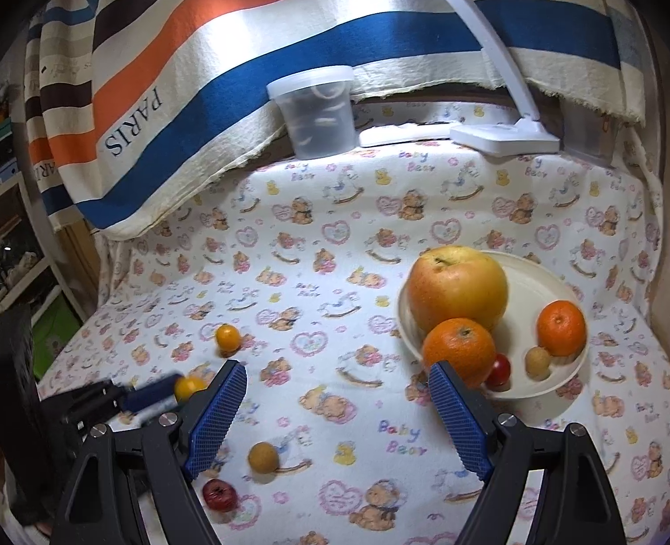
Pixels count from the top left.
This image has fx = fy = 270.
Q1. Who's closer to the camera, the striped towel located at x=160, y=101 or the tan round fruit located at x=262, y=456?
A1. The tan round fruit

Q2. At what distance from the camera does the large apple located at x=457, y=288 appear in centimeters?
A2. 17.8cm

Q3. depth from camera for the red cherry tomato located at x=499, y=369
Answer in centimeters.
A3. 16.6cm

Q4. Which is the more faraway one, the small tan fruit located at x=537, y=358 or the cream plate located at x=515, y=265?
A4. The cream plate

